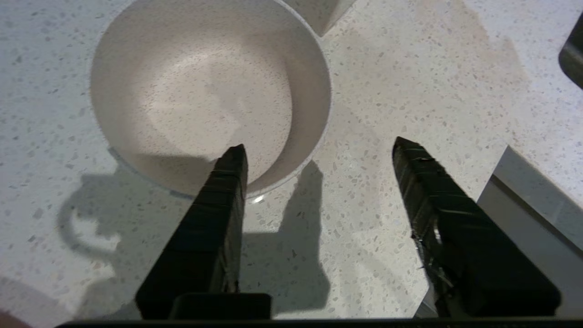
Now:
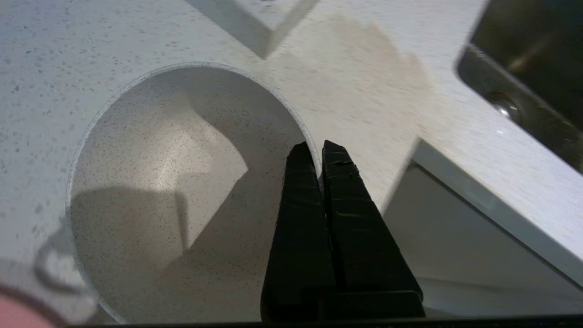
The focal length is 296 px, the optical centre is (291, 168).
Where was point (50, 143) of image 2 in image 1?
[55, 131]
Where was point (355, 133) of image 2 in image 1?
[429, 137]
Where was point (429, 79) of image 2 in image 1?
[525, 72]
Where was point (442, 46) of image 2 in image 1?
[545, 28]
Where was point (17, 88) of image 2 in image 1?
[20, 59]
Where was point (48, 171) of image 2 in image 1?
[51, 167]
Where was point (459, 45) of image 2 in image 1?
[567, 28]
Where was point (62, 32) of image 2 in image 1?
out of view
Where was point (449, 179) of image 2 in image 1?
[537, 200]
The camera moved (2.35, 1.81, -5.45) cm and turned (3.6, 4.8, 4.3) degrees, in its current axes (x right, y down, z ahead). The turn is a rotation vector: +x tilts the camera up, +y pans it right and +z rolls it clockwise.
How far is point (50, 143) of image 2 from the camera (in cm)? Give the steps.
Same point in image 1: (55, 131)
Lens distortion: small
Without the rotation = (55, 131) rotated by (-3.6, -4.8, -4.3) degrees = (11, 168)
Disparity in x = 11 − 50 = -39 px
Pixels from centre = 11 − 291 = -280 px
Depth = (focal length × move right − pixels from centre × move ahead) / disparity = (296 × 2.35 − (-280) × (-5.45)) / (-39) = (695.6 − 1526) / (-39) = -830.4 / (-39) = 21.3 cm
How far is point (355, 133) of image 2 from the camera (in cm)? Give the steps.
Same point in image 1: (429, 137)
Lens distortion: small
Without the rotation = (429, 137) rotated by (-3.6, -4.8, -4.3) degrees = (397, 147)
Disparity in x = 397 − 355 = 42 px
Pixels from centre = 397 − 291 = 106 px
Depth = (focal length × move right − pixels from centre × move ahead) / disparity = (296 × 2.35 − 106 × (-5.45)) / 42 = (695.6 − (-577.7)) / 42 = 1273.3 / 42 = 30.3 cm
